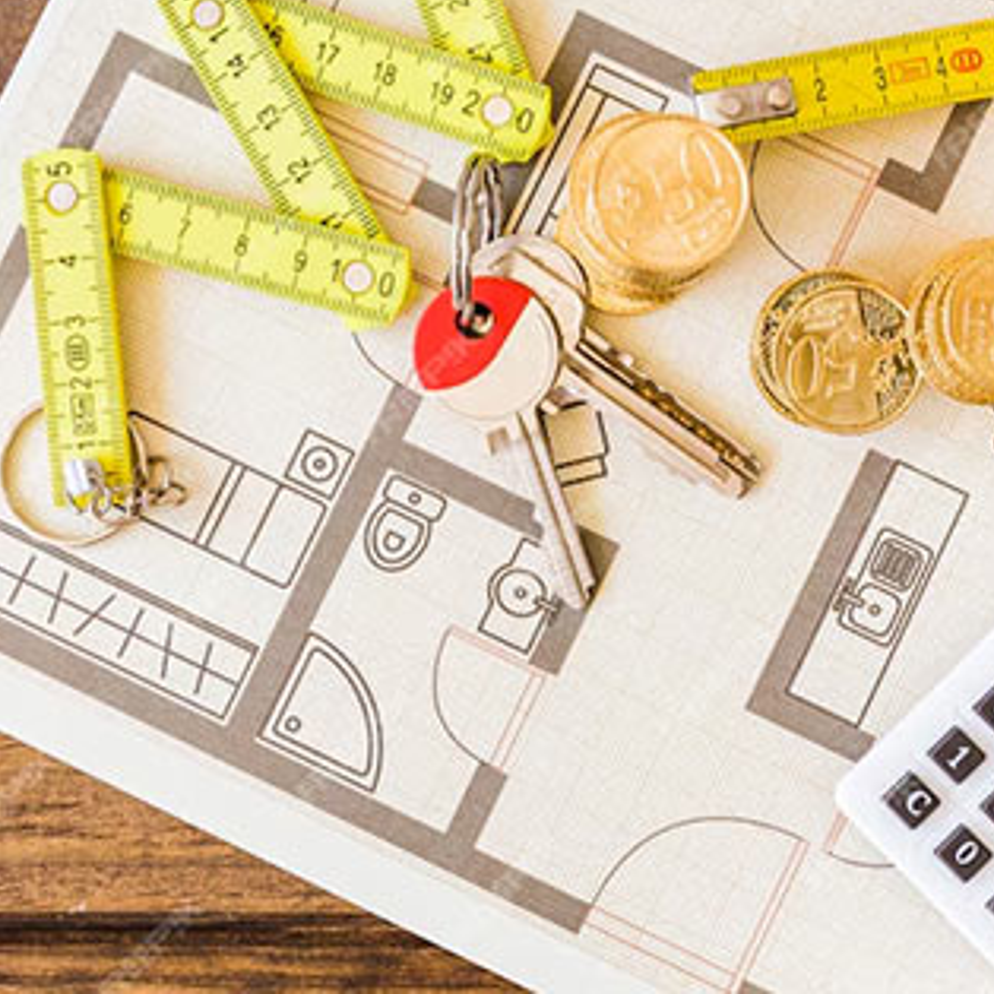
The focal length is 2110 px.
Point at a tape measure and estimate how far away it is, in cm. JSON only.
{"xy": [894, 74], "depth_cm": 33.1}
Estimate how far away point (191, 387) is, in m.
0.338
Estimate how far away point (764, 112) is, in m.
0.328
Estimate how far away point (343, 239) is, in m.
0.332
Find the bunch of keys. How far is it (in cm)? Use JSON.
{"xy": [542, 362], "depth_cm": 32.6}
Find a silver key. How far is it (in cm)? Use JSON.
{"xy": [527, 441], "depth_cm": 33.0}
